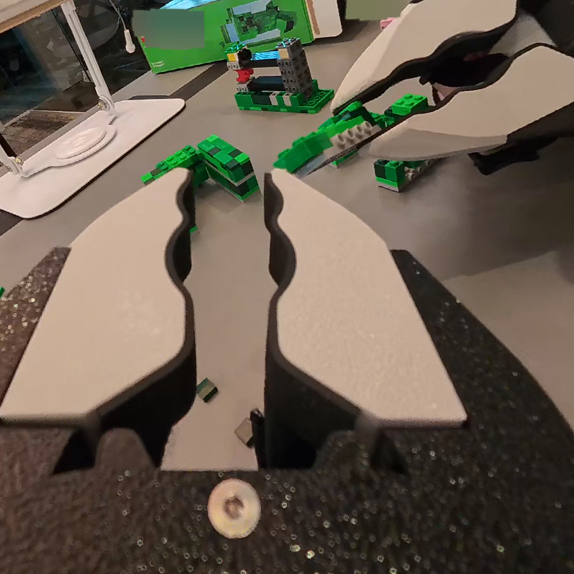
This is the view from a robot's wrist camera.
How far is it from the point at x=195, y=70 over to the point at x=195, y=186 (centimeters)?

32.3 cm

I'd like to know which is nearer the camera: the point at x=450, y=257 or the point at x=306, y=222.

the point at x=306, y=222

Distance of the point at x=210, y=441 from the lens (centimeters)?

19.3 cm

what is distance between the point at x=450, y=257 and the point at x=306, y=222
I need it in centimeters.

14.2 cm

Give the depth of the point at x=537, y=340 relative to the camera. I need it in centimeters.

18.8 cm

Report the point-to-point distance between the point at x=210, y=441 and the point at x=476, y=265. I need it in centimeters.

14.3 cm

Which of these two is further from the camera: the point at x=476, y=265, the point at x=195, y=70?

the point at x=195, y=70

